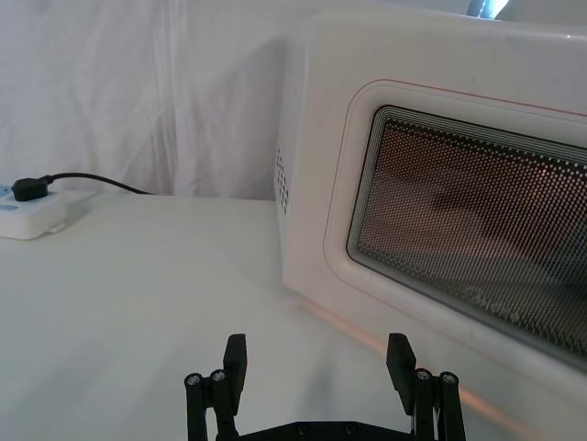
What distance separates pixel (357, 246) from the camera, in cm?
31.8 cm.
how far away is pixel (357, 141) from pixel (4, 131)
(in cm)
54.6 cm.
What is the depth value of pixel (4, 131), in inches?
21.0 in.
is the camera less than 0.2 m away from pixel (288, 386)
No.
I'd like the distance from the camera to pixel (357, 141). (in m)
0.284 m.
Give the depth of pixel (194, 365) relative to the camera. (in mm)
274 mm.
